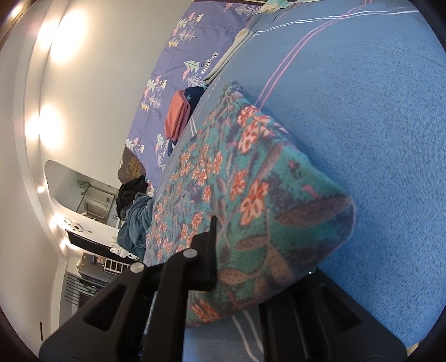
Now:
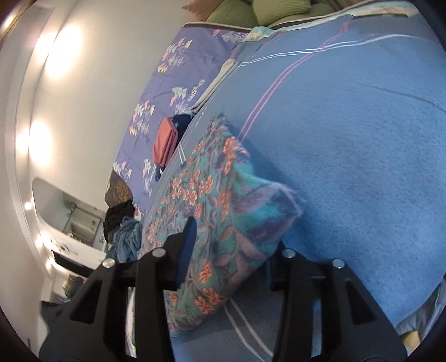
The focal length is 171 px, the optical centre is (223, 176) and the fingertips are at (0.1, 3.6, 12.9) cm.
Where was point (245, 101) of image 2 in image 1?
[262, 68]
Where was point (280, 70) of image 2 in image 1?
[301, 35]
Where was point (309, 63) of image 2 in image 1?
[334, 27]
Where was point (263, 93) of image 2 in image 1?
[282, 59]
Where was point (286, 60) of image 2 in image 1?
[307, 26]
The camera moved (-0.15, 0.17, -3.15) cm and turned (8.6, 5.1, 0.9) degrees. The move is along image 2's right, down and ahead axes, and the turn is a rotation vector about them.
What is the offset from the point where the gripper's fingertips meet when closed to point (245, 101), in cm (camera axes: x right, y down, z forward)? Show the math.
Same point in image 1: (262, 68)
Lens distortion: too large to triangulate
Depth ≈ 22.9 cm
Right of the camera ≈ 3.3 cm
Down from the camera ≈ -10.9 cm
From the fingertips = (right, down, depth) − fingertips = (3.3, -10.9, 22.9) − (0.1, 3.6, 12.9) = (3.2, -14.5, 10.0) cm
Between the fingers? no
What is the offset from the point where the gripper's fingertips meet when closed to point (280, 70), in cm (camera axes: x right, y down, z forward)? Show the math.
Same point in image 1: (301, 35)
Lens distortion: too large to triangulate
Depth ≈ 18.5 cm
Right of the camera ≈ 7.6 cm
Down from the camera ≈ -14.0 cm
From the fingertips = (right, down, depth) − fingertips = (7.6, -14.0, 18.5) − (0.1, 3.6, 12.9) = (7.5, -17.6, 5.6) cm
Between the fingers? no
